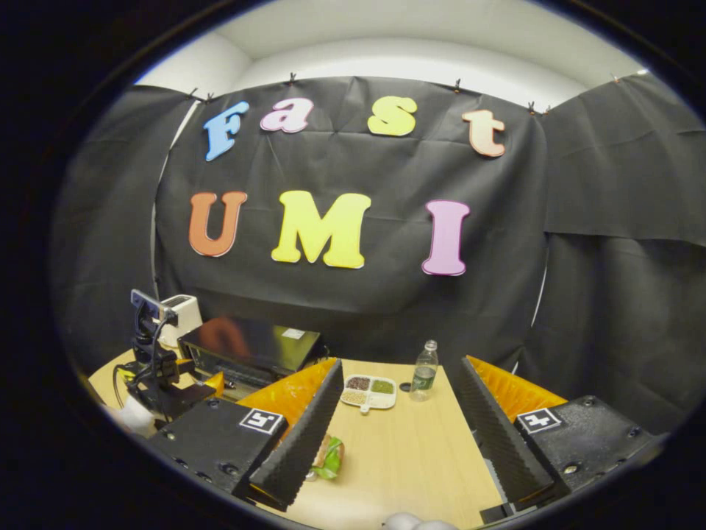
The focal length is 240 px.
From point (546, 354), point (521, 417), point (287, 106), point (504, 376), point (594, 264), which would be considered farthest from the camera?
point (287, 106)

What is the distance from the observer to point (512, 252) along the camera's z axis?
2.457 feet

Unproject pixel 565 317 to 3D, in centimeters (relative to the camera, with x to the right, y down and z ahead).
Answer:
(73.4, 21.4, 55.6)

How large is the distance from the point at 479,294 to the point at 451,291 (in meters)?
0.115

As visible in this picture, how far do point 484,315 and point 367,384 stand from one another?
0.523m

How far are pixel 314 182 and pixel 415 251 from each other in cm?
46.6

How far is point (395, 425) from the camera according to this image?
1.480 ft

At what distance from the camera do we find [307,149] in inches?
31.47

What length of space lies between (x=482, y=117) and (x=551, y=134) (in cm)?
36.3

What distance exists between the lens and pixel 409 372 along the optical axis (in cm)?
70.3

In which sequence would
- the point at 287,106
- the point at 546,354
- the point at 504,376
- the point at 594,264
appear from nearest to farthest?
the point at 504,376
the point at 594,264
the point at 546,354
the point at 287,106

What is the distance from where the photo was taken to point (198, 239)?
34.15 inches

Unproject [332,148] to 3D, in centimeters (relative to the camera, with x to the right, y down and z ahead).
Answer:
(-9.8, -50.1, 80.2)

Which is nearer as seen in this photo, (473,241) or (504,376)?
(504,376)

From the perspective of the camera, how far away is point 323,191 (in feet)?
2.688

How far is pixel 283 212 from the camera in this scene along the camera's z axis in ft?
2.714

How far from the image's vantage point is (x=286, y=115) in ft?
2.552

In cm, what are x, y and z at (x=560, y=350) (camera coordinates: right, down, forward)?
(72.3, 35.4, 54.3)

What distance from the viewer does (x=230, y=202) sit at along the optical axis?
2.710 ft

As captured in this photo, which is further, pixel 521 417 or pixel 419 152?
pixel 419 152

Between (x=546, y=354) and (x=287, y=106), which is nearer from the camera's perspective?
(x=546, y=354)

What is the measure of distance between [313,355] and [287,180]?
26.84 inches

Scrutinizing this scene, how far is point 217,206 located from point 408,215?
2.530ft
